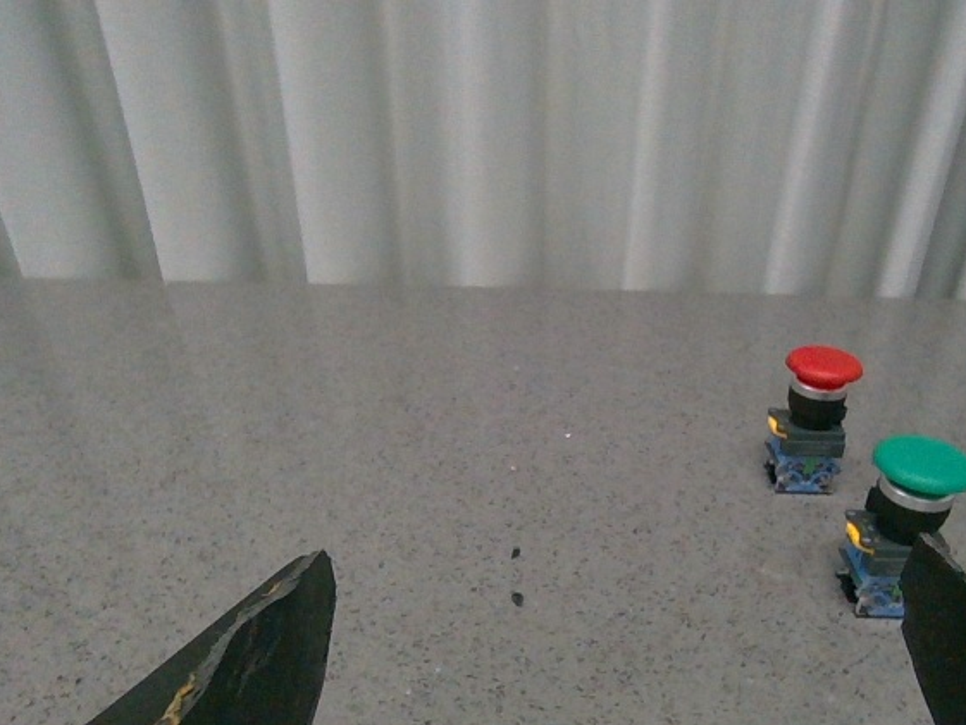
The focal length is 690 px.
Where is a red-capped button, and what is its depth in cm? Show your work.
Position in the image: (825, 369)
Edges: (789, 367), (861, 367)
Size in the image = 861 − 789 = 72 px
Actual size ≈ 3.6 cm
Depth = focal length × actual size ÷ size in the image = 690 × 3.6 ÷ 72 = 34.5 cm
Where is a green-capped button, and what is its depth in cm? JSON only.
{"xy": [925, 465], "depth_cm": 27.2}
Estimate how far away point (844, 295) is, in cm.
69.6
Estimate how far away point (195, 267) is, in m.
0.693
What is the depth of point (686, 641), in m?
0.290
